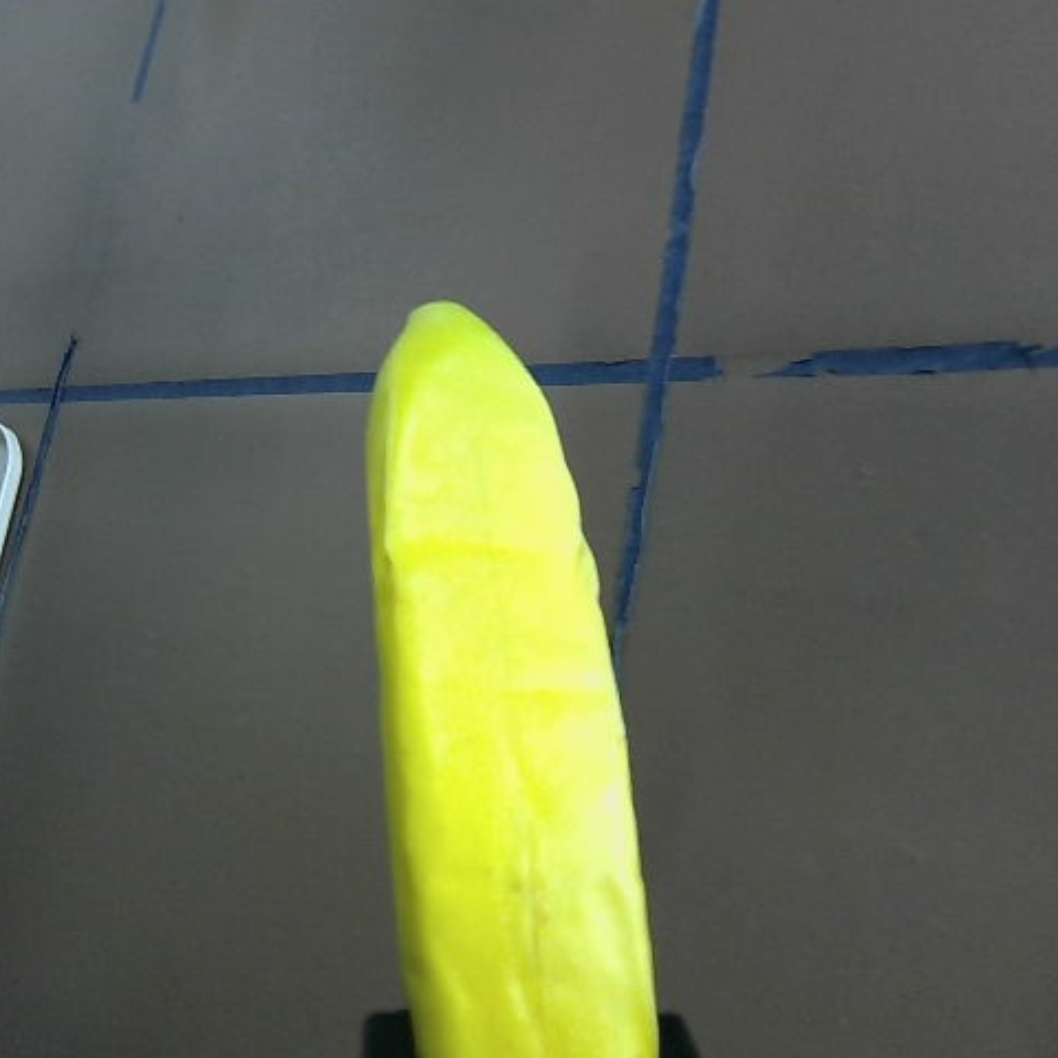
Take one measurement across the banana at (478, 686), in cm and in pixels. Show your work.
Actual size: about 3.3 cm
Edges: (383, 696), (611, 673)
Apparent size = sqrt((611 - 383)^2 + (696 - 673)^2) = 229 px
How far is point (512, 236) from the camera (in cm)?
46.8
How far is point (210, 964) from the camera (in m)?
0.46
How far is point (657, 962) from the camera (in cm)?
35.0
